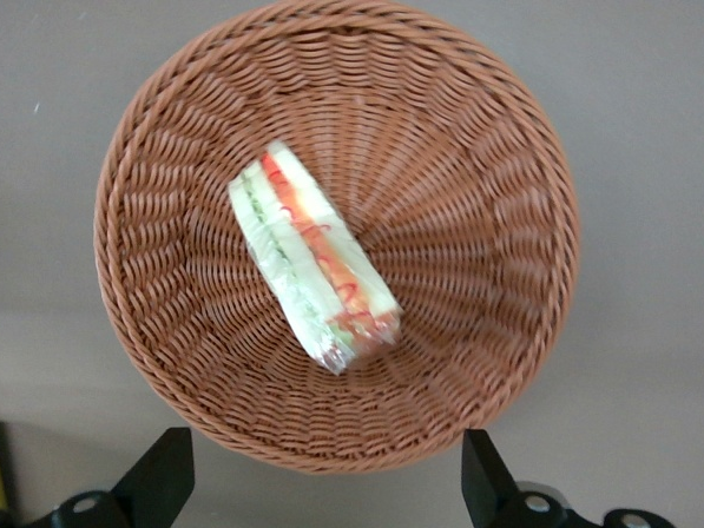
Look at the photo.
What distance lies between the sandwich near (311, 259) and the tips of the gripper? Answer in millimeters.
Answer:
94 millimeters
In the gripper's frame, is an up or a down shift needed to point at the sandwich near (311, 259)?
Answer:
up
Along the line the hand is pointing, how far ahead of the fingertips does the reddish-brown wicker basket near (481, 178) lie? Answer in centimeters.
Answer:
15.7 centimeters
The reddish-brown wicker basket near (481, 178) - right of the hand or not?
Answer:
yes
